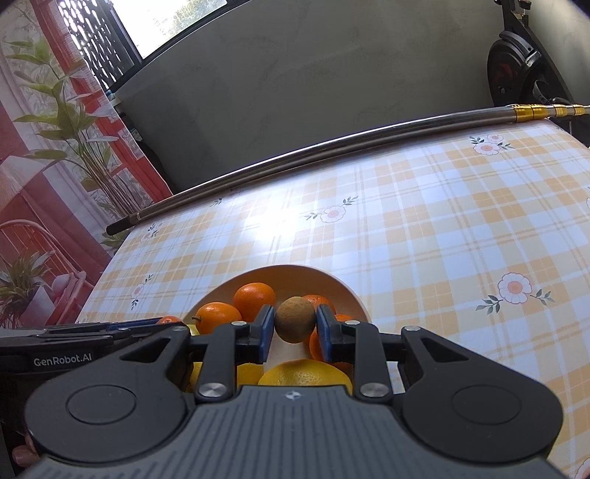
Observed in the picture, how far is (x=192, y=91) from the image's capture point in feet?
4.162

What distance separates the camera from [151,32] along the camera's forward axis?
112.5cm

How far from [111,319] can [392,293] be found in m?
0.408

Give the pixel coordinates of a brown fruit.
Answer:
(296, 320)

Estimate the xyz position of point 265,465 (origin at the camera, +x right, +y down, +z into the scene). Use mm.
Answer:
(-5, 37, 35)

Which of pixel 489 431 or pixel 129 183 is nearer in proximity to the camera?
pixel 489 431

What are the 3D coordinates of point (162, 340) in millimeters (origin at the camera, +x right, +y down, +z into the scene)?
(-44, 33, 82)

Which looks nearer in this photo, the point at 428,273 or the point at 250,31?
the point at 428,273

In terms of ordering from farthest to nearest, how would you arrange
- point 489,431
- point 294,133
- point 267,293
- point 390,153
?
point 294,133 → point 390,153 → point 267,293 → point 489,431

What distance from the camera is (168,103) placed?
1322 millimetres

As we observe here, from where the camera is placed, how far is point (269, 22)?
97.9cm

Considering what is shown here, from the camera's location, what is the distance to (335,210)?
1.061 feet

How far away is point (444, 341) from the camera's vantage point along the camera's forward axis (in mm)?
77

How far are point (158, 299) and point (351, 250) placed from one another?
0.867ft

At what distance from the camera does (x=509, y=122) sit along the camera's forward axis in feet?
1.002

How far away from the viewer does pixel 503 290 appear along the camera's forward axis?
0.546ft

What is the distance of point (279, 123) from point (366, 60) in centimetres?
56.8

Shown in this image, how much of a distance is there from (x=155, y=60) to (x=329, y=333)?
1667mm
